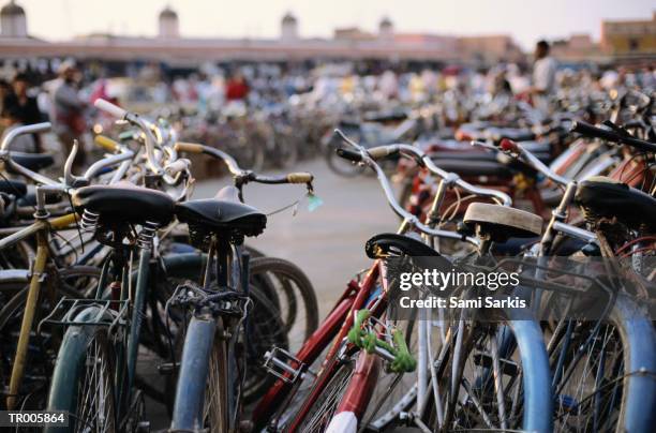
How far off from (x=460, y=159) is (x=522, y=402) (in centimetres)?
329

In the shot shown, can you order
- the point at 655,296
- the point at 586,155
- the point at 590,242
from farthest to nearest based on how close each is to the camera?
the point at 586,155 > the point at 590,242 > the point at 655,296

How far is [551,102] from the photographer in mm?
9734

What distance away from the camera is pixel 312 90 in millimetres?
27391

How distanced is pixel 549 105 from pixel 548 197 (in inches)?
199

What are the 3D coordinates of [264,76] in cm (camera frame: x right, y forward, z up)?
(-328, 4250, 719)

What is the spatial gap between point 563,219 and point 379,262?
644 millimetres

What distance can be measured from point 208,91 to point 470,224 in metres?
23.3

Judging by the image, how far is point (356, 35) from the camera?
6303 cm

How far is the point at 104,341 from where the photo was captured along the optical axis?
96.2 inches

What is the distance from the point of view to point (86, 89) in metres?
25.3

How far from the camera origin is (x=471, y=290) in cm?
247

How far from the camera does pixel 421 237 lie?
3.24m

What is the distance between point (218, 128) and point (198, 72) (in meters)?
30.6

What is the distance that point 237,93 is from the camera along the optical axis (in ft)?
56.2

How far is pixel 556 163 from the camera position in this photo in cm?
687

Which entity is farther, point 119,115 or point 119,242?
point 119,115

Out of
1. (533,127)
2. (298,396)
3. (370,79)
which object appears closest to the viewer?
(298,396)

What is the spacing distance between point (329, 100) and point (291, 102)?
82.9 inches

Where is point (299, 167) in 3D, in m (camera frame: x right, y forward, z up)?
(-0.46, 13.52, 0.80)

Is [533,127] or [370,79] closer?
[533,127]

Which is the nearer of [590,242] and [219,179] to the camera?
[590,242]

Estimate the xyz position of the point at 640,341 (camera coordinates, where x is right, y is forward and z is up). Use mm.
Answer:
(820, 2170, -328)
